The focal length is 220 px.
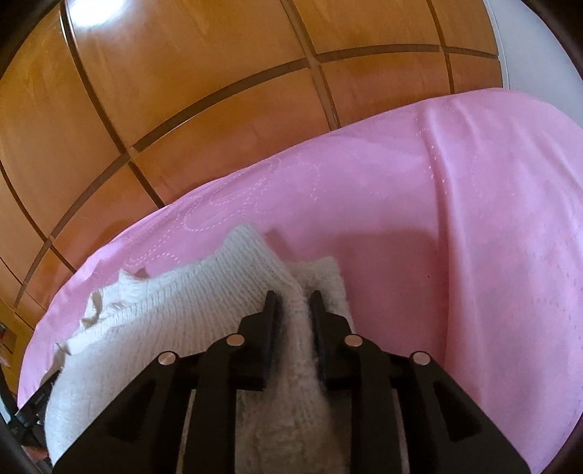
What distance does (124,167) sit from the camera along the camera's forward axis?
0.316m

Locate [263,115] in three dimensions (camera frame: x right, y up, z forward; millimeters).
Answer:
(-46, 217, 334)

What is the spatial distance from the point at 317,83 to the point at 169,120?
256 mm

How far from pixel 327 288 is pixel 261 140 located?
328 mm

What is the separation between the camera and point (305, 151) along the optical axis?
291 millimetres

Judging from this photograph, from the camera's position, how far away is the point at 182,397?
5.5 centimetres

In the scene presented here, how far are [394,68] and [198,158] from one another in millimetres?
407

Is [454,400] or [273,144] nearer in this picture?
[454,400]

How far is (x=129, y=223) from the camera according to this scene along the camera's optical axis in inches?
15.31

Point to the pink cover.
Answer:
(456,237)

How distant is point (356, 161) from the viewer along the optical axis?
23.5 cm

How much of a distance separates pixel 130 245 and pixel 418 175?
1.422 ft

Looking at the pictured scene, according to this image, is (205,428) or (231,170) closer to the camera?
(205,428)

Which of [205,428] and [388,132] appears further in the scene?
[388,132]

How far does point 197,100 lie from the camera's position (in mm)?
285

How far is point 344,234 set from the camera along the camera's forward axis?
16.7cm

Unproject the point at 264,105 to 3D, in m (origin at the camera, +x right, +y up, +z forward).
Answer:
(-0.044, 0.231, 0.321)

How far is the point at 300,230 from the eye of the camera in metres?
0.186
